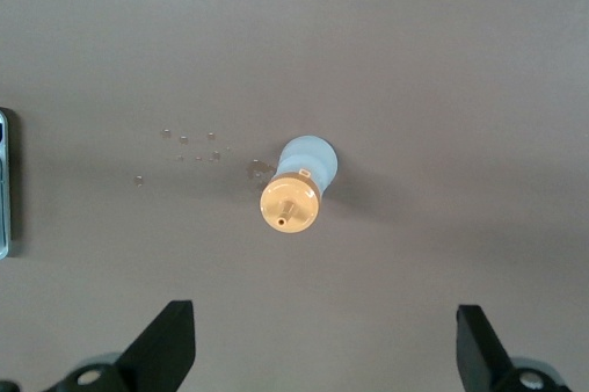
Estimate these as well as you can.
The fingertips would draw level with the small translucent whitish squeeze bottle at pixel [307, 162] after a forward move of 30 cm.
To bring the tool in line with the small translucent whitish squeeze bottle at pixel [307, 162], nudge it left.
